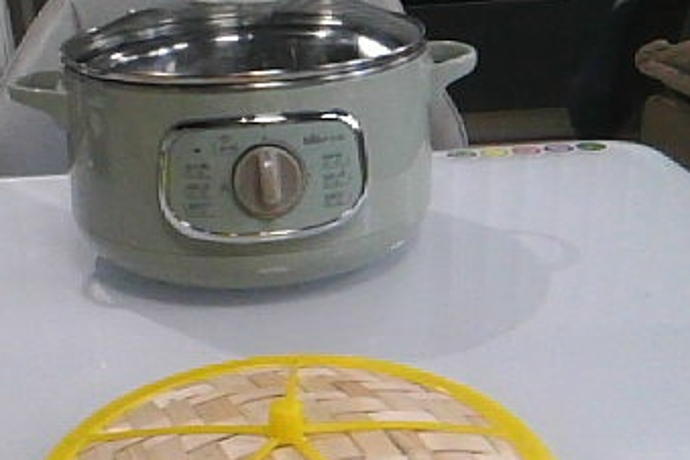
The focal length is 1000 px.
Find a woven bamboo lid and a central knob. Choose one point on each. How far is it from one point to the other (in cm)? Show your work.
Woven bamboo lid: at (261, 420), depth ≈ 42.6 cm
Central knob: at (269, 171), depth ≈ 56.3 cm
Gap across the image ≈ 12.1 cm
Depth gap = 56.3 - 42.6 = 13.7 cm
Straight-line distance = √(gap across the image² + depth gap²) = √(12.1² + 13.7²) = 18.3 cm
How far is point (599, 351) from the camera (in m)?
0.55
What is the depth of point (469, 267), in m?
0.66
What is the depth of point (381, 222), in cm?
61.4
